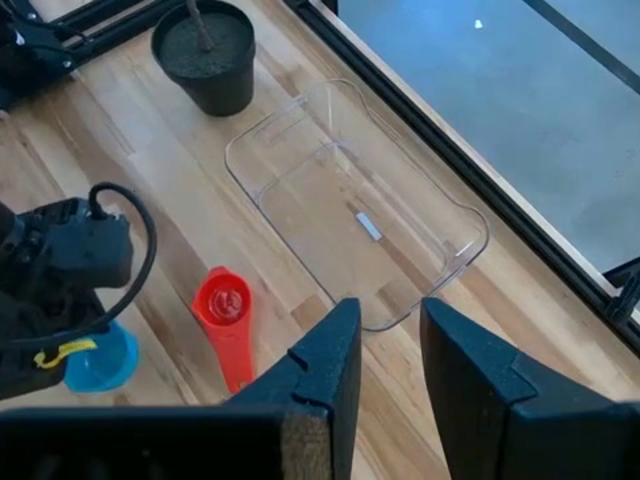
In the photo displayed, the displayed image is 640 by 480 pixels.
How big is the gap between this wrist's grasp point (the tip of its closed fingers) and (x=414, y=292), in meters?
0.41

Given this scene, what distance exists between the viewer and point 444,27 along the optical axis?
1.76m

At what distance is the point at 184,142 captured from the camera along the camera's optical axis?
588 mm

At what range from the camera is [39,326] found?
0.998 ft

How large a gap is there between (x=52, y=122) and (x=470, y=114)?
1.40 metres

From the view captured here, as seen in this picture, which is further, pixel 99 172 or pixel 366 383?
pixel 99 172

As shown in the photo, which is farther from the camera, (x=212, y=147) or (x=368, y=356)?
(x=212, y=147)

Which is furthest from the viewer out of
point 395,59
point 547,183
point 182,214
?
point 395,59

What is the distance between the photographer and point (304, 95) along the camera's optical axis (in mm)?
605

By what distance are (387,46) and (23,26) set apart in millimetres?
1414

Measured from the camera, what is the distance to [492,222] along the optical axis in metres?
0.52

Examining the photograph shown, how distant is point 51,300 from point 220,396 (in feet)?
0.67

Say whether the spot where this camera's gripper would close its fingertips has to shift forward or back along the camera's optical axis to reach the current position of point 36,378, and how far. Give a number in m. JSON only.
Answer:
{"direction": "forward", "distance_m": 0.211}

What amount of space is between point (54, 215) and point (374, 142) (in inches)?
14.57

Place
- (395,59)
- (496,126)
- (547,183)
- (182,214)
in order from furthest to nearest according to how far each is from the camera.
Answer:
1. (395,59)
2. (496,126)
3. (547,183)
4. (182,214)

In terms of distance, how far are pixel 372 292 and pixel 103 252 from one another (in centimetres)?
28.3

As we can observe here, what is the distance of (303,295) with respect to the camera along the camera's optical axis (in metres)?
0.51

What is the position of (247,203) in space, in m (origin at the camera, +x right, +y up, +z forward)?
(-0.089, 0.046, 0.551)

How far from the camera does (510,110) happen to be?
1.60 meters

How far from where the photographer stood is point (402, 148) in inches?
22.33

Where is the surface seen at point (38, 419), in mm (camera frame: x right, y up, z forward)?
(-22, -14, 36)

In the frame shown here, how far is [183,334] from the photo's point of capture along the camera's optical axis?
0.50m

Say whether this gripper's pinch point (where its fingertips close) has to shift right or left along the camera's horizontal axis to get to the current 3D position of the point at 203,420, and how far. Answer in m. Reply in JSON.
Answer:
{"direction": "left", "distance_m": 0.028}

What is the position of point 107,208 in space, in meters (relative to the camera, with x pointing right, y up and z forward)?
(-0.264, 0.039, 0.559)

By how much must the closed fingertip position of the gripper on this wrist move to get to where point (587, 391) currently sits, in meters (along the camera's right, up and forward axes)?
(0.020, -0.003, -0.049)

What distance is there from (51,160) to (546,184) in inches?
57.71

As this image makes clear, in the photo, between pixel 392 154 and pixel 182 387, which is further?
pixel 392 154
